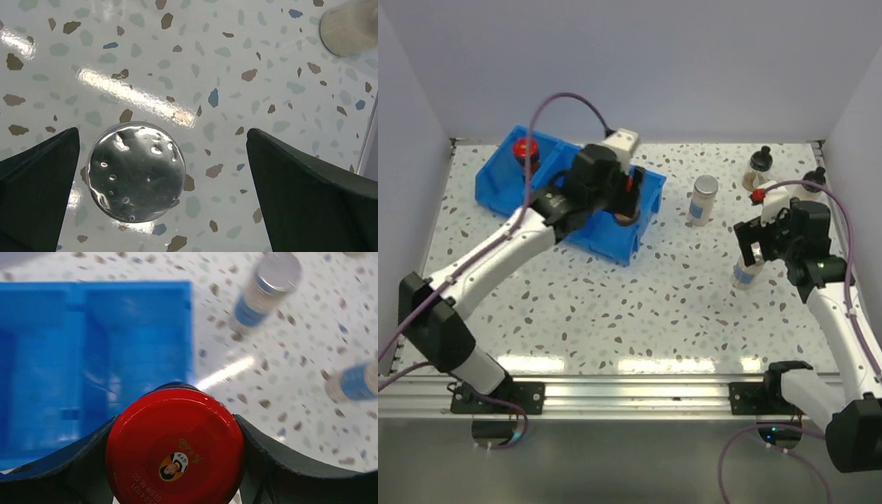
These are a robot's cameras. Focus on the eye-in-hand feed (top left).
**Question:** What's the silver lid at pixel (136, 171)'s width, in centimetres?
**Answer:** 5.6 cm

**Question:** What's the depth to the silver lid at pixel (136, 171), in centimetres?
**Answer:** 16.4 cm

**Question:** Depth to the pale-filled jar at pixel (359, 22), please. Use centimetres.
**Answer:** 31.3 cm

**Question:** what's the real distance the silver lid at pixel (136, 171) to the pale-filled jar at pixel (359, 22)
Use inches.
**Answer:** 11.8 in

